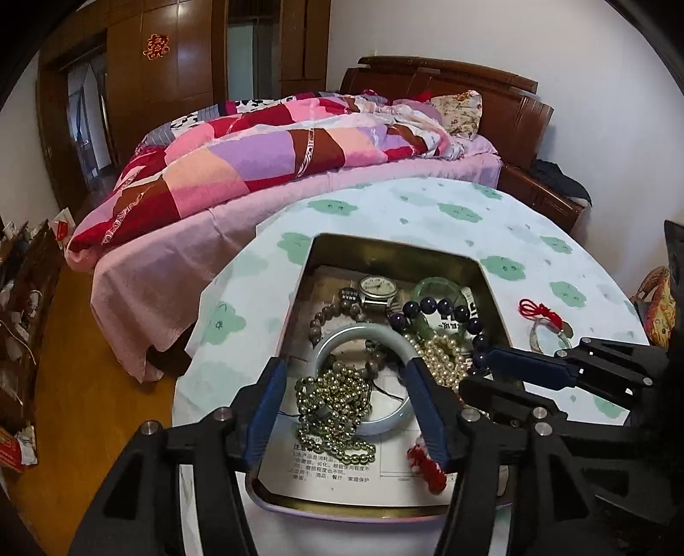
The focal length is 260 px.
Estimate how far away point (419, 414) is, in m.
0.09
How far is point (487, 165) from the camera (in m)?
1.14
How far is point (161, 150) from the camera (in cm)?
81.7
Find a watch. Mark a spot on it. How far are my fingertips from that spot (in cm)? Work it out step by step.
Where the fingertips would meet: at (344, 363), depth ≈ 13.1 cm
Watch: at (376, 290), depth ≈ 21.3 cm
Ahead = object depth - fingertip depth = 21.3 - 13.1 = 8.2 cm
Right of the fingertips ≈ 2.6 cm
Down from the fingertips ≈ -3.8 cm
Total distance = √(ahead² + right² + down²) = √(8.2² + 2.6² + (-3.8)²) = 9.4 cm
